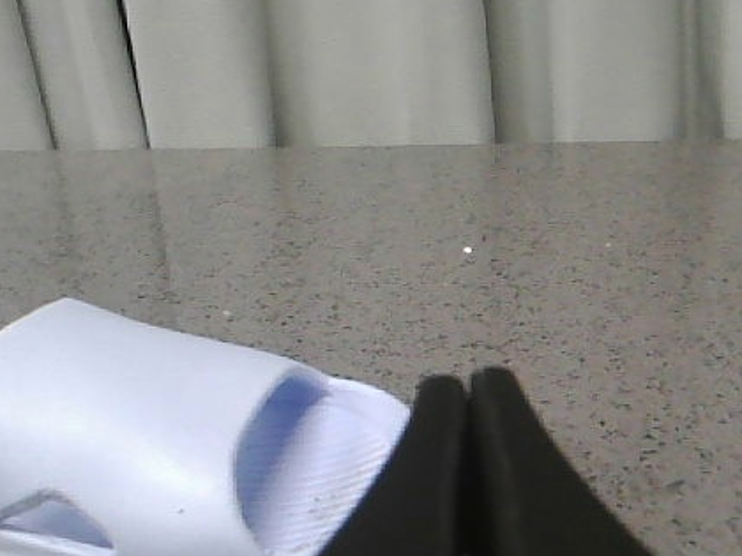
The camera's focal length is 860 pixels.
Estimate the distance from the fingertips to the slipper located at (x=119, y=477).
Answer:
Around 0.136 m to the slipper located at (x=119, y=477).
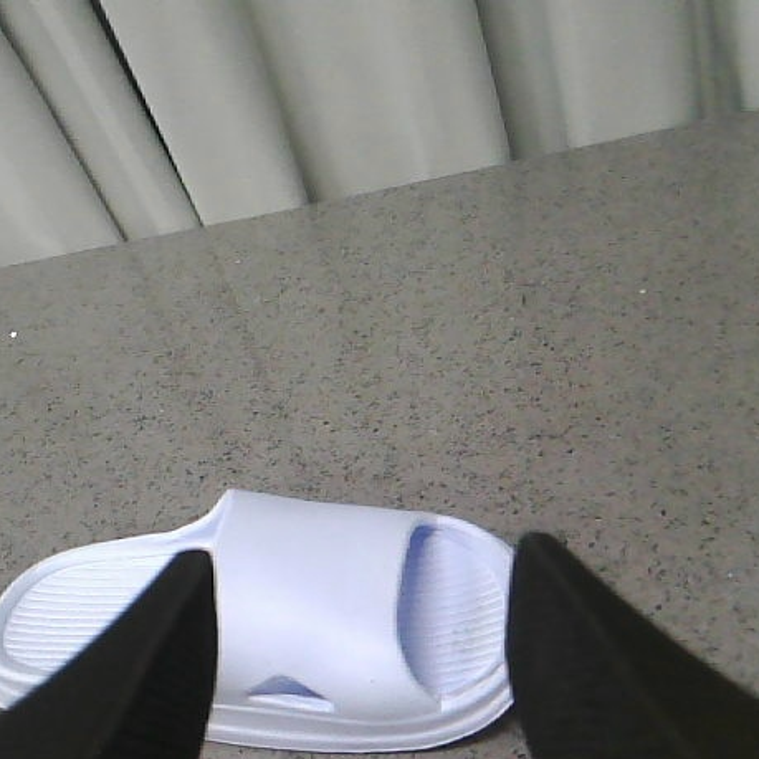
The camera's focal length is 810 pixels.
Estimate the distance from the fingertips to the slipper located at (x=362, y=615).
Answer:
Around 0.182 m to the slipper located at (x=362, y=615).
